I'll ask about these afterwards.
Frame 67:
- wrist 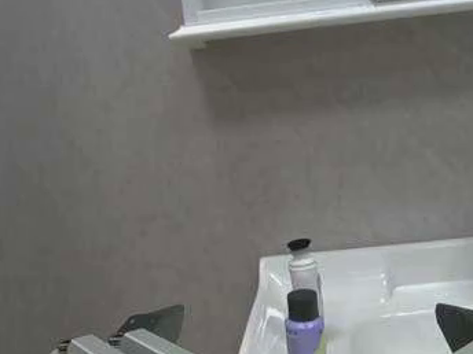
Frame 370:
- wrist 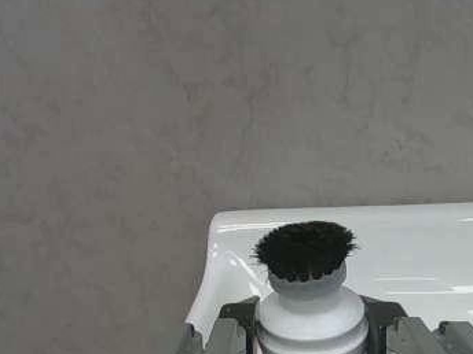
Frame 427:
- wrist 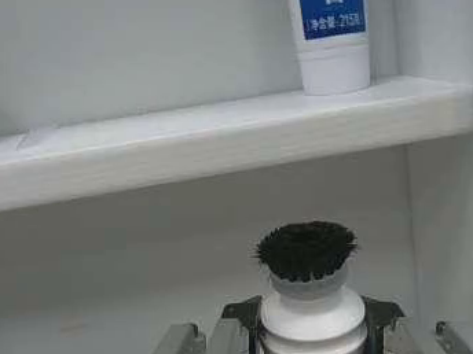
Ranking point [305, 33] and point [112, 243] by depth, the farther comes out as point [112, 243].
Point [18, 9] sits 26 centimeters from the camera.
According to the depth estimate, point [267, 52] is 27 centimeters from the camera.
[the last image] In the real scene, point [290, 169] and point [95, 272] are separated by 12 centimeters, point to point.
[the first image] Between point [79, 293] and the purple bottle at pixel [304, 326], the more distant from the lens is point [79, 293].
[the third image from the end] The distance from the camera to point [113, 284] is 99 centimeters.
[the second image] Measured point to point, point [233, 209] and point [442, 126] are 16 centimeters apart.
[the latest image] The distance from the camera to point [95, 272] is 29 centimeters.
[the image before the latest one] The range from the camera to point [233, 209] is 41 centimeters.
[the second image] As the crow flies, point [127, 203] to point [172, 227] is 4 centimeters.
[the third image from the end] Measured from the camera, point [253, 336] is 69 centimeters away.
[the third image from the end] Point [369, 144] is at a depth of 88 centimeters.
